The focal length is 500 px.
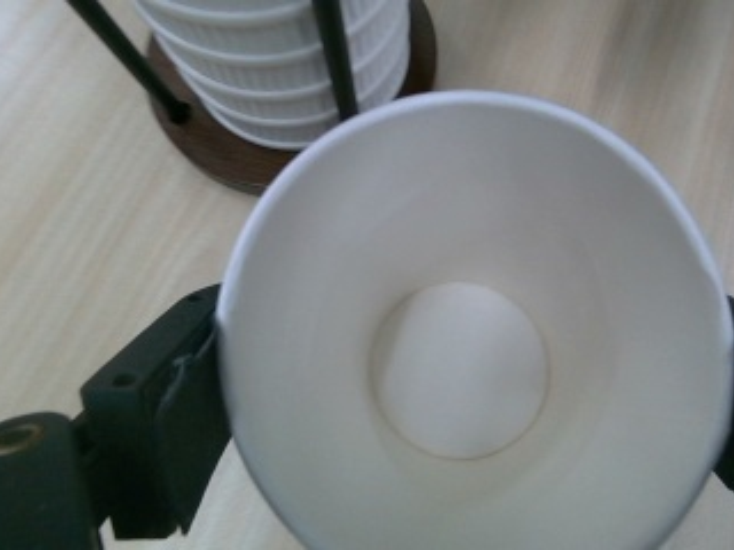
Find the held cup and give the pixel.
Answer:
(466, 333)

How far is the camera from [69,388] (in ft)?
0.557

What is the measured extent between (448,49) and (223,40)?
0.104m

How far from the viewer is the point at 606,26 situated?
0.195 meters

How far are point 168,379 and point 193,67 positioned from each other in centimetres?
10.5

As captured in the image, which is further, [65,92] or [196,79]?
[65,92]

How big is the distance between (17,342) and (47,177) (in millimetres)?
60

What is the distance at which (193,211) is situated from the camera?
0.183 meters

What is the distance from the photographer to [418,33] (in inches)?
7.27

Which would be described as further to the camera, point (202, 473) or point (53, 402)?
point (53, 402)

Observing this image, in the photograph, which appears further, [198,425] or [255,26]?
[255,26]

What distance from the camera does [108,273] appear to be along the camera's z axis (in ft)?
0.587

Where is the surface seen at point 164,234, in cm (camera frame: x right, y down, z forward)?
(-7.1, -1.4, 18.1)

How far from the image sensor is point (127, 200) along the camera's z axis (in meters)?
0.185

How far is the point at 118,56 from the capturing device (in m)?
0.147

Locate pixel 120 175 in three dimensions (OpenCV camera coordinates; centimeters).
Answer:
(-9.0, -3.6, 18.8)

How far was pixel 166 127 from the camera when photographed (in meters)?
0.182

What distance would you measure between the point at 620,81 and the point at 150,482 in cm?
20.5
